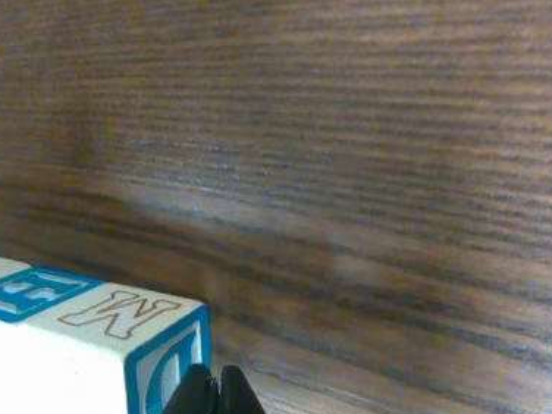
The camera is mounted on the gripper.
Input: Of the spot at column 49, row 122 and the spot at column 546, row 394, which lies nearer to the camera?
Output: The spot at column 546, row 394 sits closer.
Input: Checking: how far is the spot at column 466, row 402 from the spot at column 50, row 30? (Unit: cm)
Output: Straight line: 12.4 cm.
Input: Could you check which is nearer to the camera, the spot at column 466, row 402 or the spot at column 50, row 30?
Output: The spot at column 466, row 402, by the look of it.
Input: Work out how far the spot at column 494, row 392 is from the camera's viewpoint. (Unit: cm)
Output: It's about 8.8 cm away.
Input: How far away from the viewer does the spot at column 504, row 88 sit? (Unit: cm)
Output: Roughly 7.9 cm from the viewpoint.
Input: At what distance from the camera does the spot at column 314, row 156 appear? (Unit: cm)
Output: Roughly 9.3 cm.
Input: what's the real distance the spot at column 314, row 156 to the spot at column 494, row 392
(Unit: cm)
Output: I'd say 5.2 cm.
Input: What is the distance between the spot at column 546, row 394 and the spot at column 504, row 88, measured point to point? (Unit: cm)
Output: Approximately 5.1 cm.
